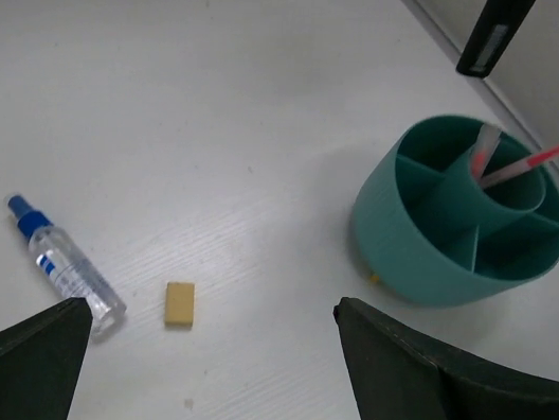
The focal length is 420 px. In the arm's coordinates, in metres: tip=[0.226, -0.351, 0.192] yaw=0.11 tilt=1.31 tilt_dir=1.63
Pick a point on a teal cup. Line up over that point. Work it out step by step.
Teal cup: pixel (446, 241)
Where the gripper would land: (181, 378)
Offset right in the image ≈ 0.203 m
Offset up in the image ≈ 0.099 m
Image right, in the arm's axes = (cos(yaw), sin(yaw)) = (cos(0.11), sin(0.11)) = (0.994, 0.110)
Image up, in the arm's axes = (-sin(yaw), cos(yaw)) = (-0.110, 0.994)
Move = offset right × image right + offset up × image up = 0.203 × (0.994, 0.110) + 0.099 × (-0.110, 0.994) = (0.191, 0.121) m
New position = tip + move = (0.226, -0.351) + (0.191, 0.121) = (0.417, -0.230) m
Distance to move = √(0.191² + 0.121²) = 0.226 m
Lined up before moving (within 0.02 m)? 0.226 ≥ 0.02, so no
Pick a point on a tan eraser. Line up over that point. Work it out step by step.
Tan eraser: pixel (180, 292)
Where the gripper would land: (181, 378)
Offset right in the image ≈ -0.004 m
Offset up in the image ≈ 0.066 m
Image right, in the arm's axes = (cos(yaw), sin(yaw)) = (cos(0.11), sin(0.11)) = (0.994, 0.110)
Image up, in the arm's axes = (-sin(yaw), cos(yaw)) = (-0.110, 0.994)
Move = offset right × image right + offset up × image up = -0.004 × (0.994, 0.110) + 0.066 × (-0.110, 0.994) = (-0.011, 0.065) m
New position = tip + move = (0.226, -0.351) + (-0.011, 0.065) = (0.215, -0.286) m
Distance to move = √((-0.011)² + 0.065²) = 0.066 m
Lined up before moving (within 0.02 m)? 0.066 ≥ 0.02, so no
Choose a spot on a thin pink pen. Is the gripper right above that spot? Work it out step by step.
Thin pink pen: pixel (521, 167)
Where the gripper would land: (181, 378)
Offset right in the image ≈ 0.234 m
Offset up in the image ≈ 0.136 m
Image right, in the arm's axes = (cos(yaw), sin(yaw)) = (cos(0.11), sin(0.11)) = (0.994, 0.110)
Image up, in the arm's axes = (-sin(yaw), cos(yaw)) = (-0.110, 0.994)
Move = offset right × image right + offset up × image up = 0.234 × (0.994, 0.110) + 0.136 × (-0.110, 0.994) = (0.218, 0.161) m
New position = tip + move = (0.226, -0.351) + (0.218, 0.161) = (0.444, -0.190) m
Distance to move = √(0.218² + 0.161²) = 0.271 m
Lined up (within 0.02 m)? 0.271 ≥ 0.02, so no
